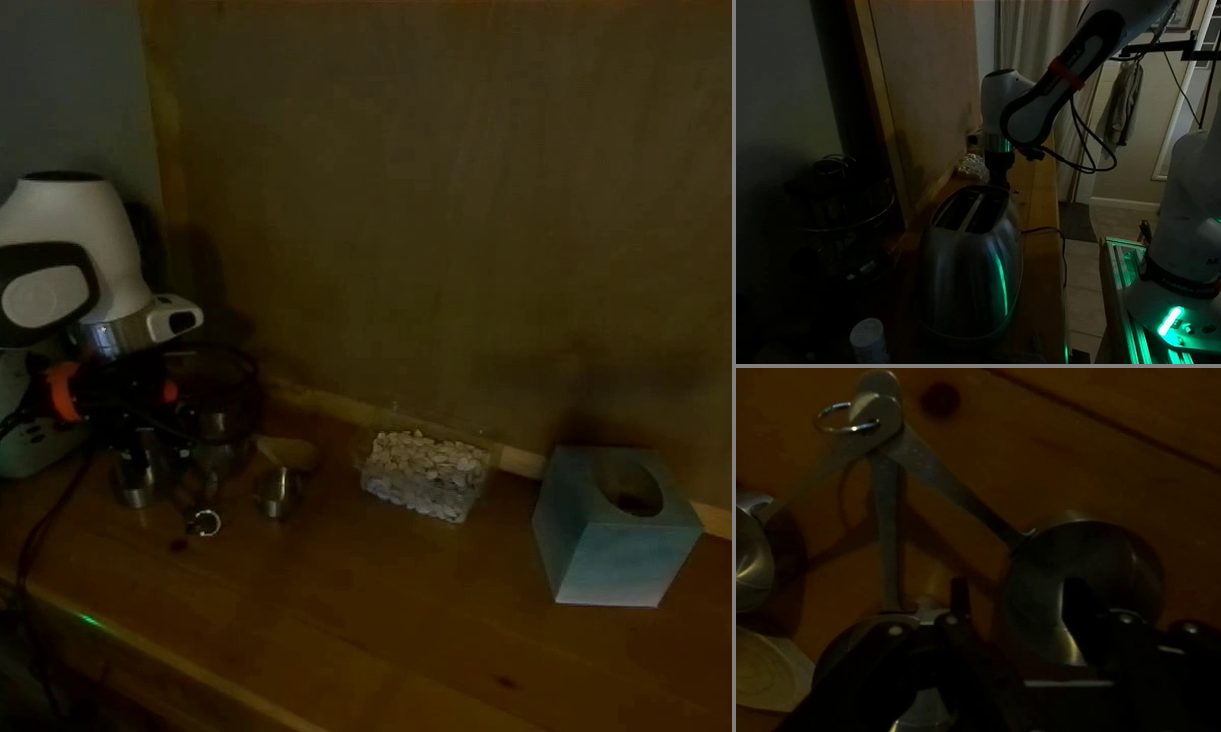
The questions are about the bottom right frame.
Operator: Let me check the distance from the wooden scoop @ x=744, y=666 to the point at x=908, y=632. (in cm)
Robot: 16.6
Operator: From the camera's viewpoint, is the point at x=1057, y=557 closer in than the point at x=1020, y=657? (Y/N)
Robot: Y
Operator: Please report the distance between the lens and the wooden scoop @ x=744, y=666. (in cm)
Robot: 21.8
Operator: How far does the camera sit from the point at x=948, y=579 (cm)?
Robot: 20.3
Operator: Which is nearer in depth, the point at x=908, y=632 or the point at x=826, y=433?
Robot: point at x=908, y=632
Operator: How far from the camera would you say the point at x=1086, y=435 is (cm)?
Robot: 18.1
